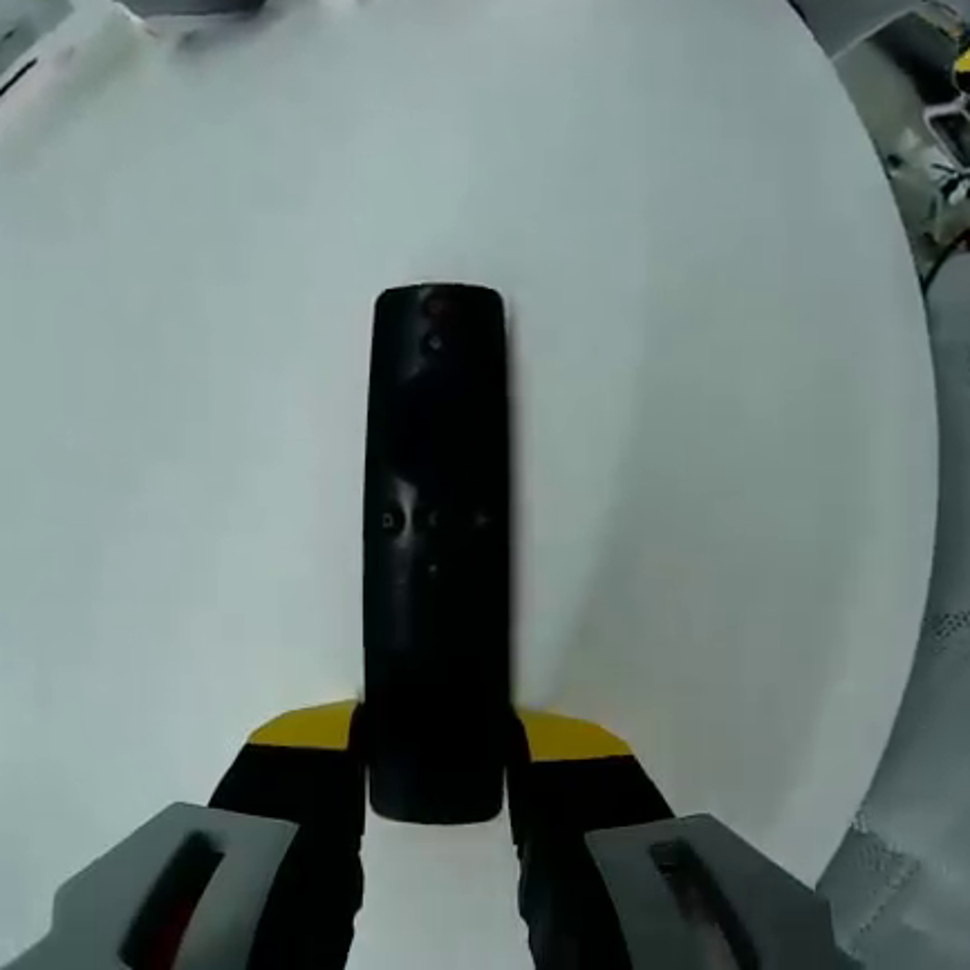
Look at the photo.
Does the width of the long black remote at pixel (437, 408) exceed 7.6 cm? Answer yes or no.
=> no
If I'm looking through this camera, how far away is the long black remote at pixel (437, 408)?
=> 11.2 cm
